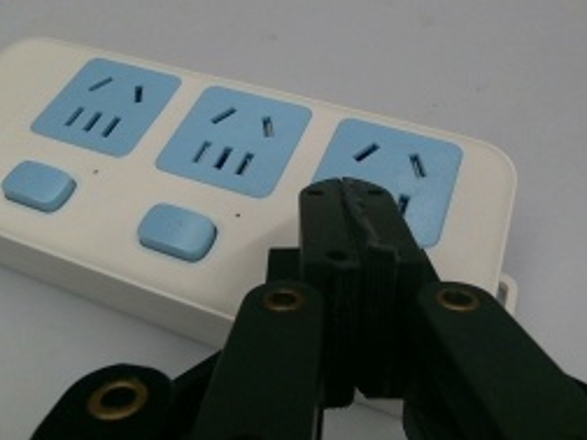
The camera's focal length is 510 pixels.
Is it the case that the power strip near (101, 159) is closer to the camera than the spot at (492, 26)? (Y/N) Y
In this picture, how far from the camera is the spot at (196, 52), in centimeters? 20.6 cm
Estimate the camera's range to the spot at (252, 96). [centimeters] 14.7 cm
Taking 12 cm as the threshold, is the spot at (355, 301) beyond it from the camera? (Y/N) N
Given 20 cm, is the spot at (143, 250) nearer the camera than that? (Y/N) Y
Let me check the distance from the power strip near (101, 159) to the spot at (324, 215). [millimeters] 75 mm
